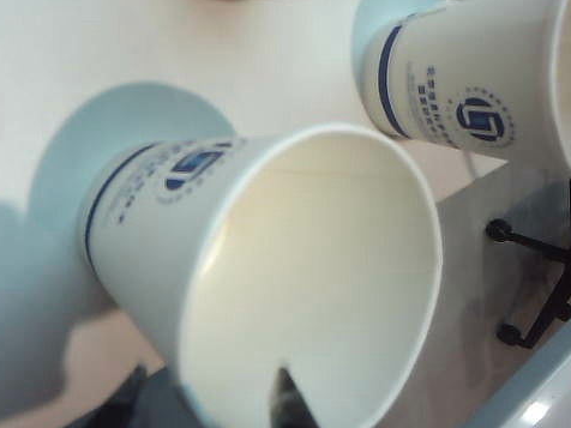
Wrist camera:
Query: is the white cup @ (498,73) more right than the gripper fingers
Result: Yep.
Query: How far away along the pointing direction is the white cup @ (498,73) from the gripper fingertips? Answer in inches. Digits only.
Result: 4.2
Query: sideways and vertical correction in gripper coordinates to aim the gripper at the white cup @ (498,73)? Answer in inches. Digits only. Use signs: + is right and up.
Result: (3.3, 0.8)
